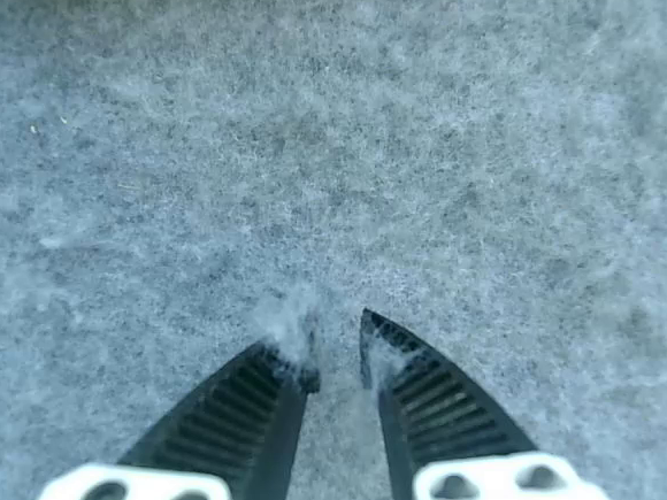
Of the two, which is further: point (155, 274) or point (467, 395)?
point (155, 274)

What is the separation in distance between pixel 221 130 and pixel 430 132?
0.055m

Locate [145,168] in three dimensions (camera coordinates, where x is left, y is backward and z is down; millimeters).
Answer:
(49, -137, -21)

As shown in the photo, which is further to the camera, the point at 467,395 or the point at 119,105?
the point at 119,105

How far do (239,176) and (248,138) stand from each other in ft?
0.034

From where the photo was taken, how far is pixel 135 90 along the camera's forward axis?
13.9 centimetres

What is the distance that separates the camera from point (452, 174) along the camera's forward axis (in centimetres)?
13.4

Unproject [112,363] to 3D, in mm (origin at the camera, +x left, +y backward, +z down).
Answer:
(57, -135, 29)

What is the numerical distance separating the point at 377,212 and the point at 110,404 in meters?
0.084

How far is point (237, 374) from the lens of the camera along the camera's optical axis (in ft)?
0.339

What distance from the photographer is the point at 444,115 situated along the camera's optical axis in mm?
135

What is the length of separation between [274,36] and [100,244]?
71 millimetres

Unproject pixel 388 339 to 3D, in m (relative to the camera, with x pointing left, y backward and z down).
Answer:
(-0.012, -0.118, 0.020)

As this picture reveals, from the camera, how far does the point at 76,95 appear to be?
0.139 m

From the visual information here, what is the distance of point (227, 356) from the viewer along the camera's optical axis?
0.133 meters

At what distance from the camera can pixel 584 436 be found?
128mm

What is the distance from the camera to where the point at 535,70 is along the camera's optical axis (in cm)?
13.4

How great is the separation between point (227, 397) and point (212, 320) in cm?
4.0

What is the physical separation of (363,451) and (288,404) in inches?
1.46

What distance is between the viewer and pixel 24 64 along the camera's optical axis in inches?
5.52
